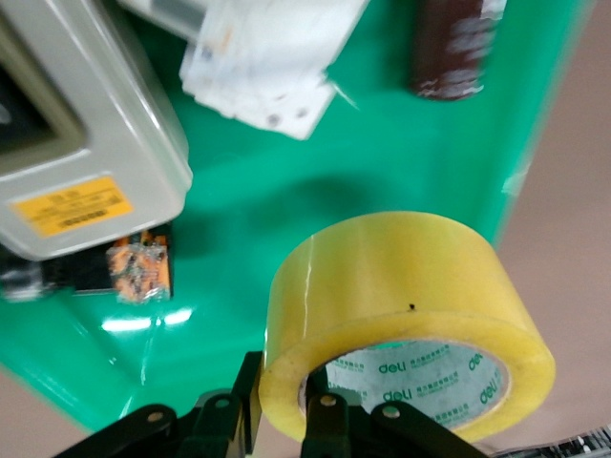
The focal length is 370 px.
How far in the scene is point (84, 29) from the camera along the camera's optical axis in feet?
0.29

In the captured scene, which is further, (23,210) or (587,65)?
(587,65)

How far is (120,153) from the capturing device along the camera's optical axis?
109mm

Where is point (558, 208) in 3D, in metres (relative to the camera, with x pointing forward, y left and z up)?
(0.234, -0.159, 0.016)

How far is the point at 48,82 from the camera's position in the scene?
92 millimetres

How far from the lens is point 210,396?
0.13 meters

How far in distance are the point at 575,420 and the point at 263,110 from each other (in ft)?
2.52

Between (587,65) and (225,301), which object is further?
(225,301)

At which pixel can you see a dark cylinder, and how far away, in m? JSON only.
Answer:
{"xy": [453, 48], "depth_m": 0.128}

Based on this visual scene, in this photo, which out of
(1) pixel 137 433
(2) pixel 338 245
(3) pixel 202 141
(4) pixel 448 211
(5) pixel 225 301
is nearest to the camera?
(1) pixel 137 433

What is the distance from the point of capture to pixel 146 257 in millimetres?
164

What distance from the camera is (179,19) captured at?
10.0cm

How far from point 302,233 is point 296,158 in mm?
48

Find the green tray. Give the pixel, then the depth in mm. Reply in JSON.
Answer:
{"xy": [248, 211], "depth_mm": 187}

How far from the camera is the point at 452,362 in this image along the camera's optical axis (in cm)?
17.4

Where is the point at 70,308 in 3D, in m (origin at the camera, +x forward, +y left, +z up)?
(0.204, 0.133, -0.042)

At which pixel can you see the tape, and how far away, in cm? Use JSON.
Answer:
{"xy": [410, 286], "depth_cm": 11.1}

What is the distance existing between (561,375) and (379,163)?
0.45 metres

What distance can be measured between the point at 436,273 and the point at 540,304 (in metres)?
0.27

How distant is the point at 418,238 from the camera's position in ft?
0.42

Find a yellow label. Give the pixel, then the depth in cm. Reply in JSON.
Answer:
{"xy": [74, 206], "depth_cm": 11.7}
